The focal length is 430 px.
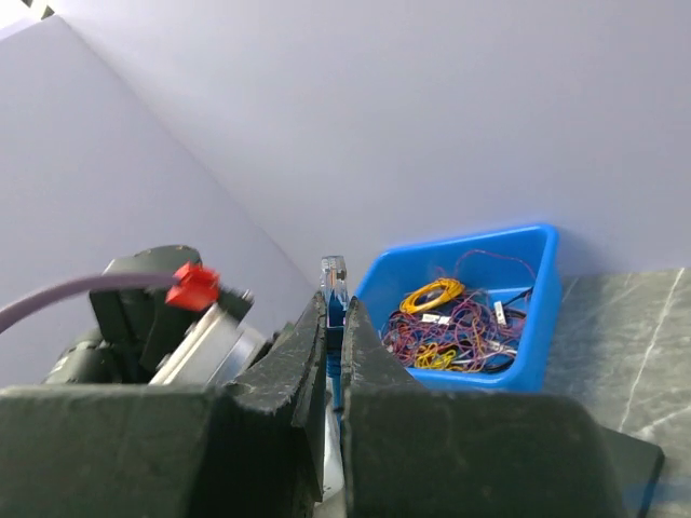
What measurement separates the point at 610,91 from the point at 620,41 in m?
0.059

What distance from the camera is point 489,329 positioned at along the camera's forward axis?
73.1 centimetres

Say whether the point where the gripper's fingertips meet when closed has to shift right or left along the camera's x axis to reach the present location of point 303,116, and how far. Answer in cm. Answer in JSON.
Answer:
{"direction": "left", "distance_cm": 8.5}

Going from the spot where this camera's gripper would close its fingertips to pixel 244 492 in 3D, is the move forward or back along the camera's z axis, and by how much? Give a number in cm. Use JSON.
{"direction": "back", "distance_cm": 10.2}

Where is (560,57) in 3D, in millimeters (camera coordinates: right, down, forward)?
(253, -244, 514)

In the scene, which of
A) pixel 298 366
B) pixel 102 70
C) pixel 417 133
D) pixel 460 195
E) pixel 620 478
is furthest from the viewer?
pixel 102 70

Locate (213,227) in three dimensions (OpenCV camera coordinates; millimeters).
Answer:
(-334, -70, 1003)

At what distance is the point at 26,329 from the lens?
0.722 metres

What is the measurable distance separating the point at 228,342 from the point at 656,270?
70.4cm

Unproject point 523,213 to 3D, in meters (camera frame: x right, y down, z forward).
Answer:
(0.282, -0.073, 0.706)

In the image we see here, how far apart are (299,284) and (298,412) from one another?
3.635 ft

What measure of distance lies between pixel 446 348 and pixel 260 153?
0.537 meters

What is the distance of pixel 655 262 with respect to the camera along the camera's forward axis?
0.657m

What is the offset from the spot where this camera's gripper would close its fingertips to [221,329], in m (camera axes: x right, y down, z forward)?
(-0.057, 0.016, 0.050)

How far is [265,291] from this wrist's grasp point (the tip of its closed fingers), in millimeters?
959

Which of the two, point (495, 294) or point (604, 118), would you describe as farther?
point (495, 294)

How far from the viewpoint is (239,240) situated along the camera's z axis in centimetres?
105.0

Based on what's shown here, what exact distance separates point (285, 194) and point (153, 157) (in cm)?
29.7

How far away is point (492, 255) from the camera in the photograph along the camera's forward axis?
77.6 centimetres

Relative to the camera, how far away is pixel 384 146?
735 mm

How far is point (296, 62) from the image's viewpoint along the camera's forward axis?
0.687m

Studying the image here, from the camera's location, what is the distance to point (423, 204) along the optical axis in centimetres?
79.3

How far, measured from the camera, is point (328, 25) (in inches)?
24.31

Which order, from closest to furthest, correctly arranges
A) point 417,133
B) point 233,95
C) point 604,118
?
1. point 604,118
2. point 417,133
3. point 233,95

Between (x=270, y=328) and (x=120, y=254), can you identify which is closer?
(x=120, y=254)

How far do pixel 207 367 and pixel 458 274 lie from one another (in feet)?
2.337

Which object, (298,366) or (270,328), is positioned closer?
(298,366)
